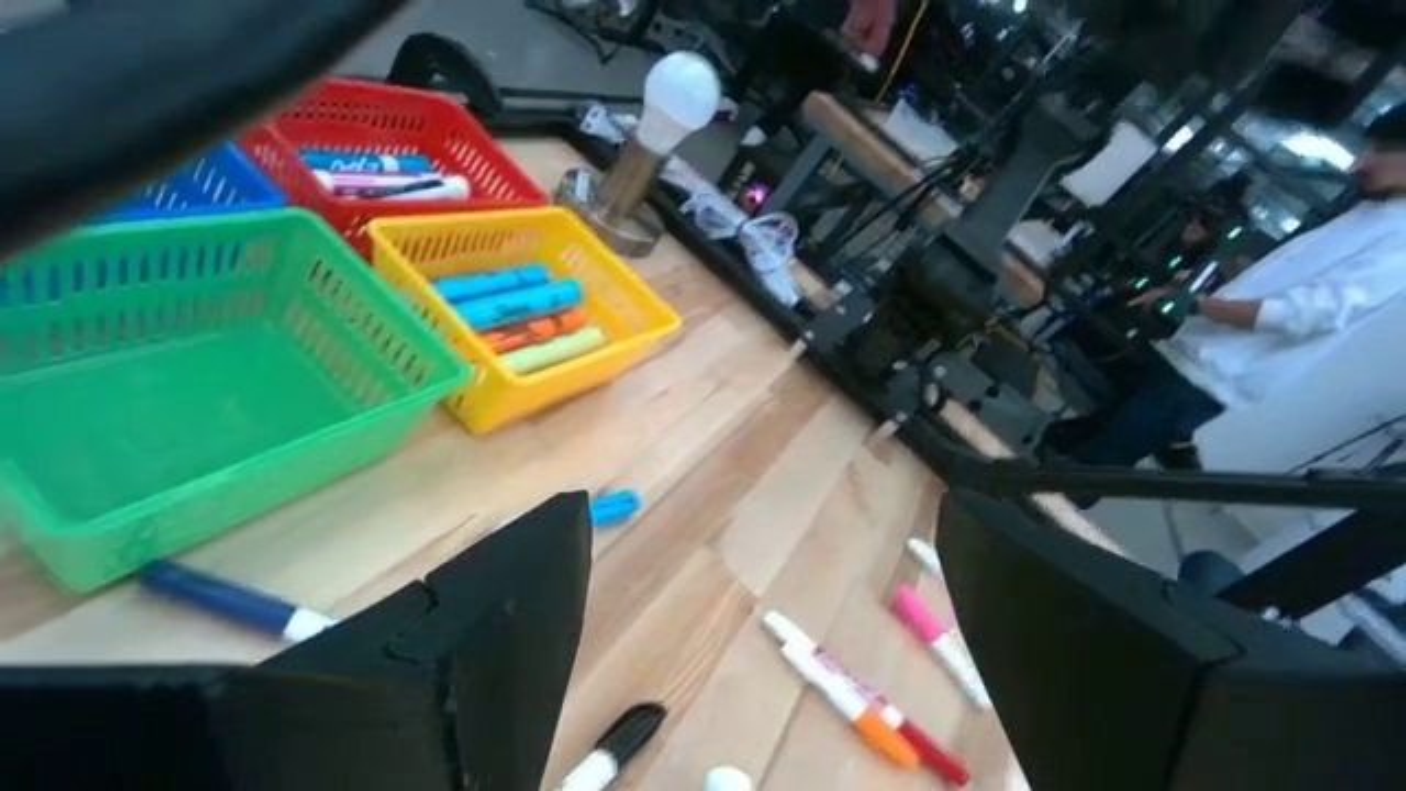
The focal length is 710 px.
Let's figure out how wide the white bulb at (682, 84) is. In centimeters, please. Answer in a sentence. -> For the white bulb at (682, 84), the width is 5.6 cm.
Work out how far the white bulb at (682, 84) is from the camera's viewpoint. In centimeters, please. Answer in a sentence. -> From the lens, the white bulb at (682, 84) is about 53.9 cm away.
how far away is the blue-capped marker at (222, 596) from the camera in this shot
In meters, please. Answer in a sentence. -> From the lens, the blue-capped marker at (222, 596) is about 0.233 m away.
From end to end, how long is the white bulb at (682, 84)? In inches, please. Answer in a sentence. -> Judging from the image, the white bulb at (682, 84) is about 3.2 in long.
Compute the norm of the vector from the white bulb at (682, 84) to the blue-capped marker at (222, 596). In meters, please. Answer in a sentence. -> A string stretched from the white bulb at (682, 84) to the blue-capped marker at (222, 596) would measure 0.455 m.
